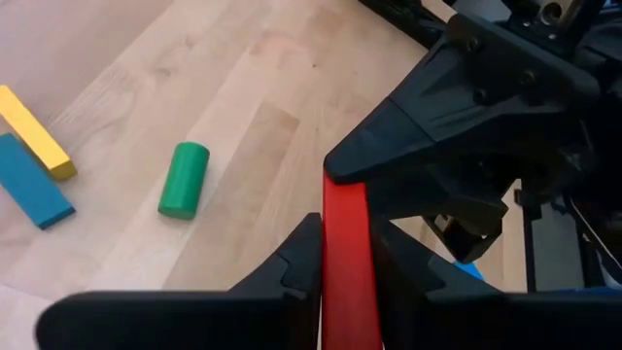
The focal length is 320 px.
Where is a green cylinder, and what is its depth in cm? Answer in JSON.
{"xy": [184, 179], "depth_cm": 26.0}
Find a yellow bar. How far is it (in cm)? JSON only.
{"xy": [35, 130], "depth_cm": 23.0}
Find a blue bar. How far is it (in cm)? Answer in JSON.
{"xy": [33, 181], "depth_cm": 22.3}
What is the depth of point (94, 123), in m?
0.269
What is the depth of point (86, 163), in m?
0.255
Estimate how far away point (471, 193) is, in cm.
13.8
